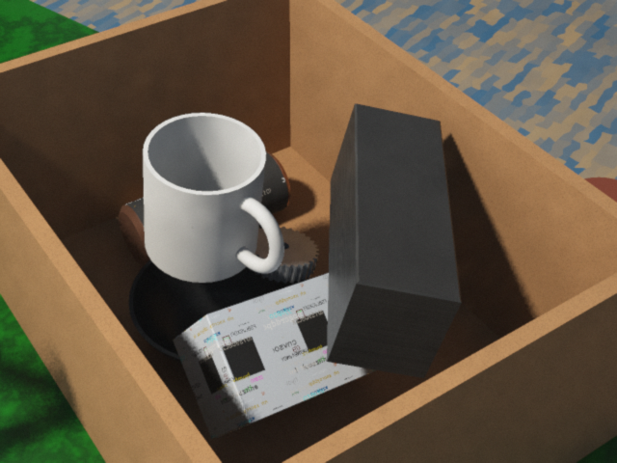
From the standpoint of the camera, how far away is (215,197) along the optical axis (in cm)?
62.1

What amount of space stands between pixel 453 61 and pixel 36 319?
1.65 m

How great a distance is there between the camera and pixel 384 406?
471 millimetres

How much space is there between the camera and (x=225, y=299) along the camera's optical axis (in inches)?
29.44

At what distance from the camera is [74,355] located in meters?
0.59

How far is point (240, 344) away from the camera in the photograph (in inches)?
23.25

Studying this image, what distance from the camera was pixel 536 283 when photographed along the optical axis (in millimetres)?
663

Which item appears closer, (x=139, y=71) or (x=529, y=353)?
(x=529, y=353)

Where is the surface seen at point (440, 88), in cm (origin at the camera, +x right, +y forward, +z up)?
(9.0, 67.3, 9.8)

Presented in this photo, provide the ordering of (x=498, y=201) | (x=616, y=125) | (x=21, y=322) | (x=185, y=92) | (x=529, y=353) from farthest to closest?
(x=616, y=125) > (x=185, y=92) > (x=21, y=322) > (x=498, y=201) > (x=529, y=353)

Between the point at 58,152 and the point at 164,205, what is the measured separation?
0.16 m

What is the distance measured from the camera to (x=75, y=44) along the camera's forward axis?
0.71 metres

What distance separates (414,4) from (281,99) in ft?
5.21

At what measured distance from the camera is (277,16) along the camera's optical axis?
2.622 ft

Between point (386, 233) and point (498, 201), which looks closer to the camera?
point (386, 233)

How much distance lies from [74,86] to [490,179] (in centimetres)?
31.1

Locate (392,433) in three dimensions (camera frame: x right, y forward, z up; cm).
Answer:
(4.1, 47.0, -9.7)
